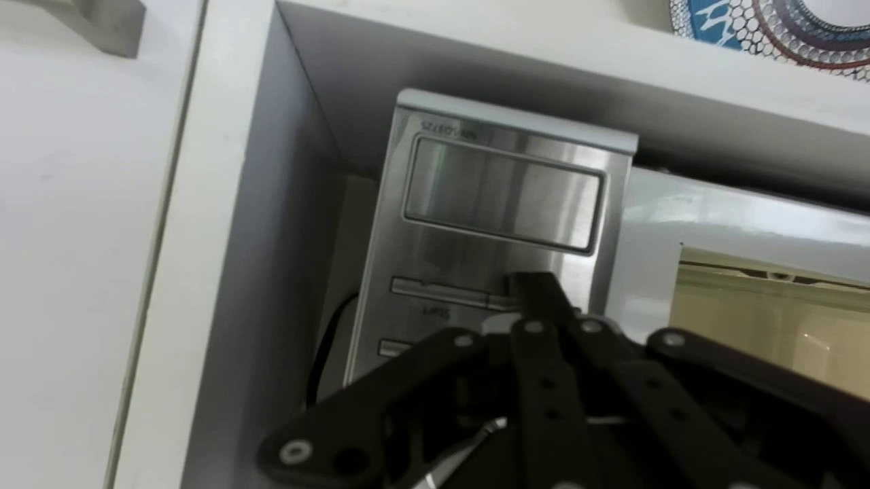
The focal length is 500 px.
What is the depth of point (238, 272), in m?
0.17
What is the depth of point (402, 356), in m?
0.11
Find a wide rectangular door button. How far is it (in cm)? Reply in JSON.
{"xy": [503, 193], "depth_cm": 17.1}
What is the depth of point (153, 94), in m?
0.15
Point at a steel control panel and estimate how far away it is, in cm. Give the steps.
Pixel: (476, 262)
Endpoints: (371, 234), (608, 279)
Span in the image = √((608 − 371)² + (279 − 234)²) = 241 px
Actual span ≈ 8.4 cm
Distance = focal length × actual span ÷ span in the image = 500 × 8.4 ÷ 241 = 17.4 cm
